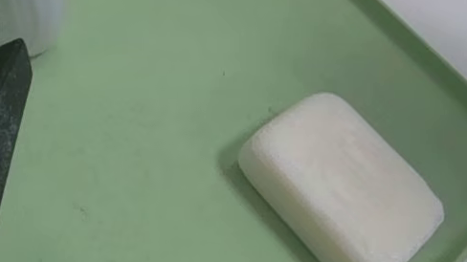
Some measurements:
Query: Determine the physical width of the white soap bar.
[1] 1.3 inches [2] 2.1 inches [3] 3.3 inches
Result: [3]
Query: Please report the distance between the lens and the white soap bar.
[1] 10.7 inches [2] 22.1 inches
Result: [1]
